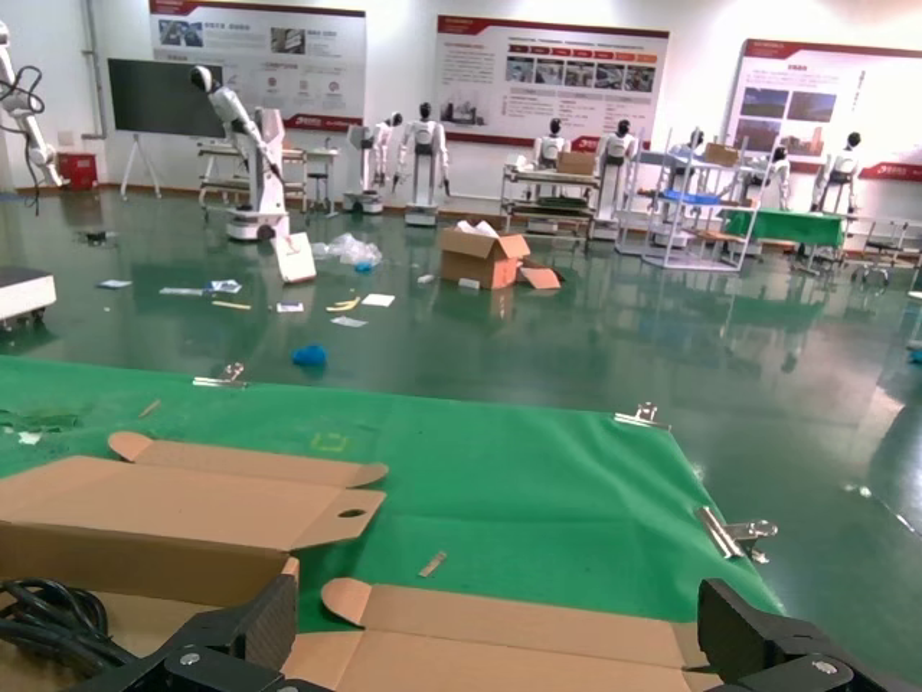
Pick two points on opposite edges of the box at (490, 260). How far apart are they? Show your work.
True span ~ 60.1 cm
Edge pixels: (442, 255), (518, 263)
Span in pixels = sqrt((518 - 442)**2 + (263 - 255)**2) = 76 px
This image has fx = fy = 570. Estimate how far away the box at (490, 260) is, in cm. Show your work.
Depth = focal length * true span / span in pixels = 570 * 60.1 / 76 = 450.8 cm
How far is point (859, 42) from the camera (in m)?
5.650
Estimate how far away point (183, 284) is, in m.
3.689
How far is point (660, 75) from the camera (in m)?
6.016
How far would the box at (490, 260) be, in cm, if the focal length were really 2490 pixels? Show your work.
Depth = focal length * true span / span in pixels = 2490 * 60.1 / 76 = 1969.1 cm
